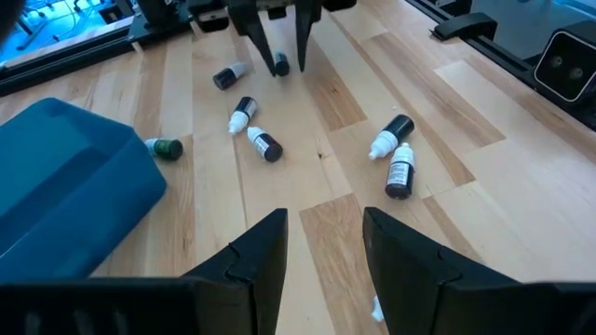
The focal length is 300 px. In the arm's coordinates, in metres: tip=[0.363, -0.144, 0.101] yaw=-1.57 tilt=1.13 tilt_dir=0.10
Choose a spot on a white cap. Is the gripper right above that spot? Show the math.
White cap: at (384, 145)
Spot straight below the gripper: (353, 318)
Error right in the picture: about 0.042 m
Error up in the picture: about 0.122 m
Picture right, in the arm's axes = (cos(yaw), sin(yaw)) = (cos(-1.57), sin(-1.57)) = (0.001, -1.000)
Picture up, in the arm's axes = (-sin(yaw), cos(yaw)) = (1.000, 0.001)
Move = error right * picture right + error up * picture up = 0.042 * (0.001, -1.000) + 0.122 * (1.000, 0.001) = (0.122, -0.042) m
Target = tip + move = (0.363, -0.144) + (0.122, -0.042) = (0.485, -0.186) m
Length of the move = sqrt(0.122^2 + (-0.042)^2) = 0.129 m
Lined up (within 0.02 m)? 0.129 >= 0.02, so no
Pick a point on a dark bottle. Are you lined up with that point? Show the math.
Dark bottle: at (400, 175)
Spot straight below the gripper: (353, 318)
Error right in the picture: about 0.047 m
Error up in the picture: about 0.087 m
Picture right, in the arm's axes = (cos(yaw), sin(yaw)) = (cos(-1.57), sin(-1.57)) = (0.001, -1.000)
Picture up, in the arm's axes = (-sin(yaw), cos(yaw)) = (1.000, 0.001)
Move = error right * picture right + error up * picture up = 0.047 * (0.001, -1.000) + 0.087 * (1.000, 0.001) = (0.087, -0.047) m
Target = tip + move = (0.363, -0.144) + (0.087, -0.047) = (0.450, -0.191) m
Length of the move = sqrt(0.087^2 + (-0.047)^2) = 0.099 m
Lined up (within 0.02 m)? 0.099 >= 0.02, so no
